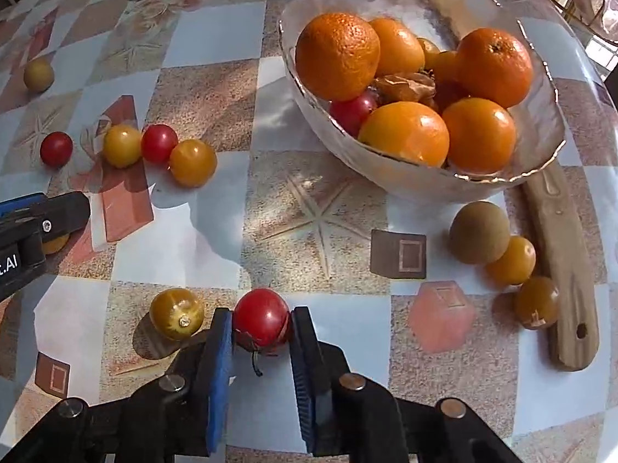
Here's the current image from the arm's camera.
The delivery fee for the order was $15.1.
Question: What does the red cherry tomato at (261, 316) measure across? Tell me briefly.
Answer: 0.8 inches

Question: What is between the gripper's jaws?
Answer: A small red tomato

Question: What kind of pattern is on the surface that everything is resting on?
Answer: Checkered, with starfish designs

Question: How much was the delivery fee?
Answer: $15.1

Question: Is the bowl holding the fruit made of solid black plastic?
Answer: No, it's clear and see-through

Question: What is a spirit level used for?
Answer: It is used to check whether a surface is perfectly horizontal or vertical.

